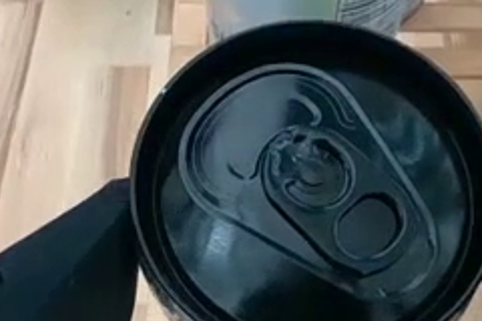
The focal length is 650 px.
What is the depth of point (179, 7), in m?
0.308
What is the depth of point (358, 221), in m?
0.092
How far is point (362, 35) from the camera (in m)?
0.105
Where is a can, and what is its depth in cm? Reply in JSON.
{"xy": [316, 199], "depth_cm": 9.3}
